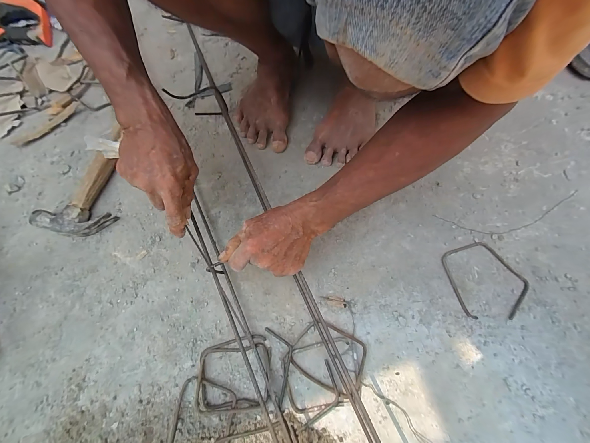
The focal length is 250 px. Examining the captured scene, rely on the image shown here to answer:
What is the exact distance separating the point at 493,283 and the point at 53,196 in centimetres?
75.3

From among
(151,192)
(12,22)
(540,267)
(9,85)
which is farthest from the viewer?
(12,22)

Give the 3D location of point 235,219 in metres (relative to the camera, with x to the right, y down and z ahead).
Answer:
(-0.101, -0.003, 0.422)

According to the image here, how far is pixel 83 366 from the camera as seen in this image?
0.36 metres

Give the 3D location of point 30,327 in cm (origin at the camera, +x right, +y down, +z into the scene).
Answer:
(-40.0, 16.0, 37.8)

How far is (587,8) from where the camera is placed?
0.13 m

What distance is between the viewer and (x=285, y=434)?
0.32 metres

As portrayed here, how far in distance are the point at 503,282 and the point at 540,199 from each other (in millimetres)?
165

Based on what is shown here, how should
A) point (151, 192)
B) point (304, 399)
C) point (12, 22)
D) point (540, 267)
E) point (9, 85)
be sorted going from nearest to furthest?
point (151, 192) → point (304, 399) → point (540, 267) → point (9, 85) → point (12, 22)

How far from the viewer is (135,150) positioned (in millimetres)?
283

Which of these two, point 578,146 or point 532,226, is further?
point 578,146

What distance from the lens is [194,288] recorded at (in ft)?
1.28

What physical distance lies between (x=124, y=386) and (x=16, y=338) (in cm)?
18.7

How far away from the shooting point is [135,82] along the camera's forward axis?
0.27m

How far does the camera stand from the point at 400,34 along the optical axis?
12.4cm

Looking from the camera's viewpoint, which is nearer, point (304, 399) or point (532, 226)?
point (304, 399)

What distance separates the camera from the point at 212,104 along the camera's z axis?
20.16 inches

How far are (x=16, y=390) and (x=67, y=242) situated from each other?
0.695 feet

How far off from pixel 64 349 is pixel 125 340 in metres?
0.09

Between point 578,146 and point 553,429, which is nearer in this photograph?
point 553,429

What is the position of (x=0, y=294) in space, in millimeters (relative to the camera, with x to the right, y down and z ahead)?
(-462, 115, 393)

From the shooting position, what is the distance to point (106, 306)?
0.38 metres

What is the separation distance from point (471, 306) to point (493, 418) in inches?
5.36
